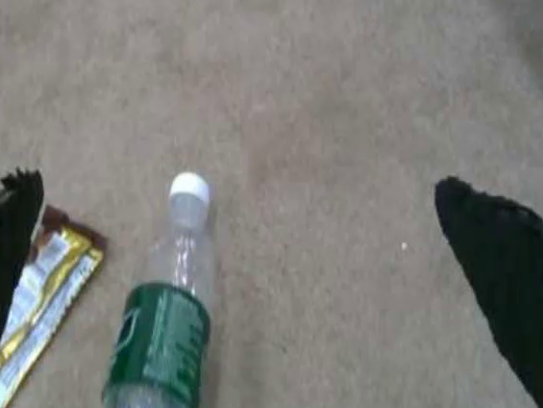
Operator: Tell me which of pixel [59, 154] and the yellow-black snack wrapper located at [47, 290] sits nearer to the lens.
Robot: That would be the yellow-black snack wrapper located at [47, 290].
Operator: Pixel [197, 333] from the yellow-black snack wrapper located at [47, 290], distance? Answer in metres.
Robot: Roughly 0.157 metres in a straight line.
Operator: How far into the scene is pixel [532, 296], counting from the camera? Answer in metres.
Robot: Its depth is about 0.094 metres.
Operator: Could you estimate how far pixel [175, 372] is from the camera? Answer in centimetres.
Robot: I'd estimate 26.2 centimetres.
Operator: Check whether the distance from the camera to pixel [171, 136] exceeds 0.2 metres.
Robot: Yes
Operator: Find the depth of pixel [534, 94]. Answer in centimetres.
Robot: 40.7 centimetres or so.
